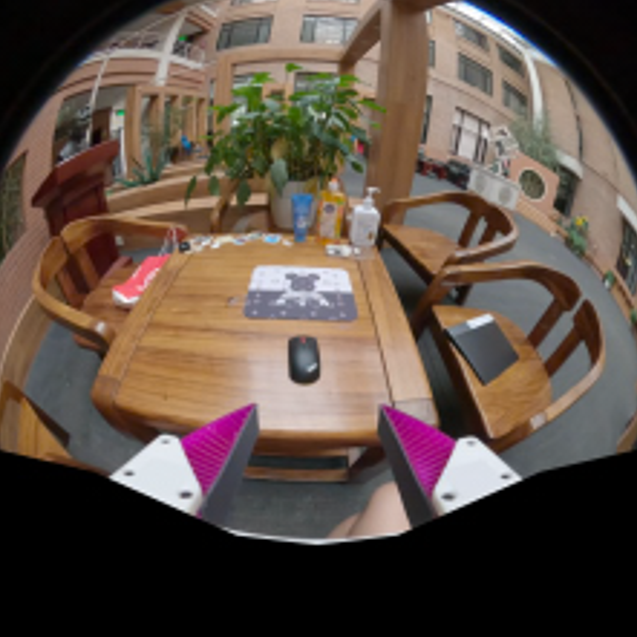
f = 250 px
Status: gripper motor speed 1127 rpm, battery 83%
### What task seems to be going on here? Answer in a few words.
Moving a computer mouse, perhaps onto the mat

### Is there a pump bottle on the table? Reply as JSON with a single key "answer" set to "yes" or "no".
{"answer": "yes"}

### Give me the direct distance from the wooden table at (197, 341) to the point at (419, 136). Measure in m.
I get 1.871 metres.

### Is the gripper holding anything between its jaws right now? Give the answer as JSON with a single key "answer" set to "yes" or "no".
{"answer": "no"}

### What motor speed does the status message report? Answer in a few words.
1127 rpm

